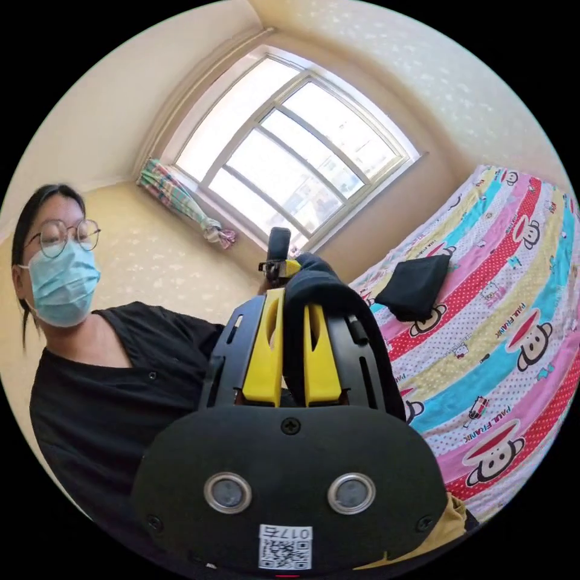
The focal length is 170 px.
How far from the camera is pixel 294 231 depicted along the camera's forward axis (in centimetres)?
165.1

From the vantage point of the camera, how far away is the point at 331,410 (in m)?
0.048

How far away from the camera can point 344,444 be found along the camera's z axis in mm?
38

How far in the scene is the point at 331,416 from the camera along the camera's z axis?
47mm

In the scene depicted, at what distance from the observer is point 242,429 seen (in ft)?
0.141
